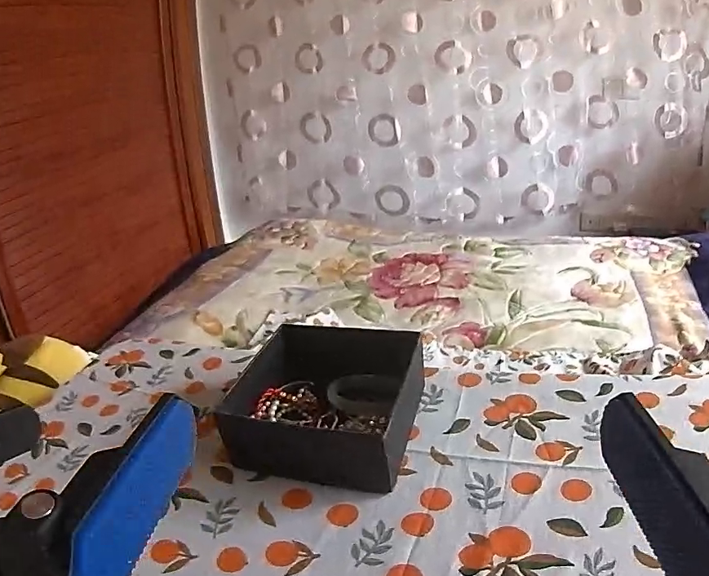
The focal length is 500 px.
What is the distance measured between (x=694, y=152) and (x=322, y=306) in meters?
1.711

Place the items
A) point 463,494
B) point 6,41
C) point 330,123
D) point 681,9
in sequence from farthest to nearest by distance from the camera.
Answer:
point 330,123 > point 681,9 > point 6,41 > point 463,494

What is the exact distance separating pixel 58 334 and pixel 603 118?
2058 millimetres

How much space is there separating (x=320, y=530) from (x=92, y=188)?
1058mm

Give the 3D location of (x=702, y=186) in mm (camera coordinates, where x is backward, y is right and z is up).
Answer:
(-1767, 1502, 426)

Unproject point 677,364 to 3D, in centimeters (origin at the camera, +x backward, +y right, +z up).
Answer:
(-72.9, 54.9, -14.0)

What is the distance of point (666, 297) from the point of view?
1017mm

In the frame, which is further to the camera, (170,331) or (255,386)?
(170,331)

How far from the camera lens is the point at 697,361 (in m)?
0.753

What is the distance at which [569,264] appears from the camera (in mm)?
1221

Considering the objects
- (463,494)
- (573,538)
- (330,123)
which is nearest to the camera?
(573,538)

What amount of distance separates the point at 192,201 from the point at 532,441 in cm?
134.8

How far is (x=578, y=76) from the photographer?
1787 mm

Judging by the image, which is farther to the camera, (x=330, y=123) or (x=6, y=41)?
(x=330, y=123)

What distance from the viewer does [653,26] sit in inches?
62.01

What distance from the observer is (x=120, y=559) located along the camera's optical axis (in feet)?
0.252

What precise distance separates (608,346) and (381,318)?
49.0 cm

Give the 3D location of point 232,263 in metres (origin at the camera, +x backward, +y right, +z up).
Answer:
(-1.368, -0.337, 0.064)

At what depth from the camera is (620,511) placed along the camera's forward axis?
0.880 feet

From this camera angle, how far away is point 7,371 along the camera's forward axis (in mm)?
600

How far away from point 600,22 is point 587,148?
0.548 metres

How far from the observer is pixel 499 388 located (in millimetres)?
408

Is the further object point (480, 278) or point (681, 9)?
point (681, 9)
